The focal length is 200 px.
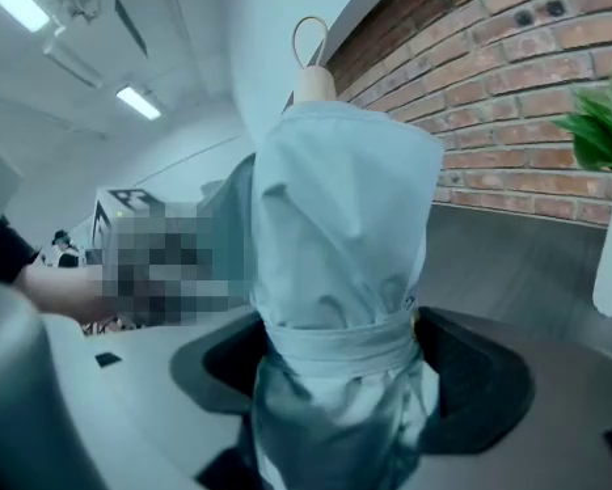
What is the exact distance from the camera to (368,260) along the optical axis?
0.06 metres

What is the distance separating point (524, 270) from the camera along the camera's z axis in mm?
231

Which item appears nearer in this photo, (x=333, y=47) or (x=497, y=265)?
(x=497, y=265)

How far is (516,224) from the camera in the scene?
31.1 cm

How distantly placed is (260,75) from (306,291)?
6.122ft

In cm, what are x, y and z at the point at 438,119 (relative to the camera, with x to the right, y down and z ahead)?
(37.1, -35.4, 41.2)

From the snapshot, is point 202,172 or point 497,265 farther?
point 202,172

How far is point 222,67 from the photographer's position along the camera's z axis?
2.47 meters

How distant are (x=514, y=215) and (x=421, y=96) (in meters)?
0.44

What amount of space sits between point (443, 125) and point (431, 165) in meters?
0.57

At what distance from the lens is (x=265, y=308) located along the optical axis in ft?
0.24

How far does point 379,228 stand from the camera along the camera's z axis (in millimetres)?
62

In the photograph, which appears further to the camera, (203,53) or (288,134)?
(203,53)

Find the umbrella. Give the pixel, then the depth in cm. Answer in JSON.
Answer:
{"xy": [340, 235], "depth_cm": 6.4}

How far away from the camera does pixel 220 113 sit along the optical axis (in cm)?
344.4

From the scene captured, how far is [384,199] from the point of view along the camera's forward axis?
0.197ft

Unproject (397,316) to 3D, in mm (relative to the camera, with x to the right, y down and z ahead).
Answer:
(32, 27, 66)

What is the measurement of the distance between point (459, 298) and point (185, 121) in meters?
4.76
